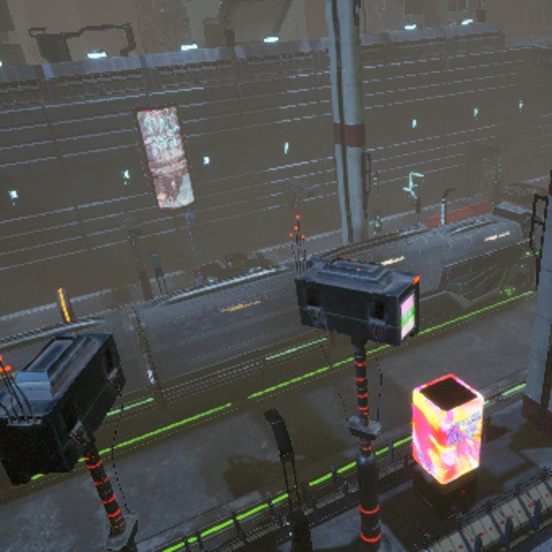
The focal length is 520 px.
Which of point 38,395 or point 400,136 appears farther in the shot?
point 400,136

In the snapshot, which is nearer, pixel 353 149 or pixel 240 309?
pixel 240 309

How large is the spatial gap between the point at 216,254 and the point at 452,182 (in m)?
22.8

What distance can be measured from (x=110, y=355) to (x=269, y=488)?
10749mm

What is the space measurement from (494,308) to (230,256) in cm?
1786

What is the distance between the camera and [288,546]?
1587 cm

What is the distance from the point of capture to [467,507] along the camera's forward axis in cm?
1590

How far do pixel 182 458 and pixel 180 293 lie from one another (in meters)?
7.04

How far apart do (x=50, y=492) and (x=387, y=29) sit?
181 feet

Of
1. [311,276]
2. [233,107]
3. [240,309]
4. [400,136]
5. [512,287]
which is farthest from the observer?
[400,136]

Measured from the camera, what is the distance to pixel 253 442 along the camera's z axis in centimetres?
2228

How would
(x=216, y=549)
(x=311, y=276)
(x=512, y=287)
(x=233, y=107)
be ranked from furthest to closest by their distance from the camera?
1. (x=233, y=107)
2. (x=512, y=287)
3. (x=216, y=549)
4. (x=311, y=276)

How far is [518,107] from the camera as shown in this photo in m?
47.3

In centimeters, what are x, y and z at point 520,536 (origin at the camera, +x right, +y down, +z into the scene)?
(762, 812, 1473)

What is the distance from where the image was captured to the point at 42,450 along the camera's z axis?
8724 millimetres

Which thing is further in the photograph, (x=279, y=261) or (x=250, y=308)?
(x=279, y=261)

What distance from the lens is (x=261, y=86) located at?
37424 millimetres

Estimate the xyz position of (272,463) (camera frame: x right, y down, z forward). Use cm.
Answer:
(-6, 782, 2090)

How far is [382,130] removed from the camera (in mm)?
42432

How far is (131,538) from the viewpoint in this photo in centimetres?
1128

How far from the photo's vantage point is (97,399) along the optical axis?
999 cm

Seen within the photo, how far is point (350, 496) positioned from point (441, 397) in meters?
4.82

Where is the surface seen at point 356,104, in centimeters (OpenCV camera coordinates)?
(410, -825, 2587)
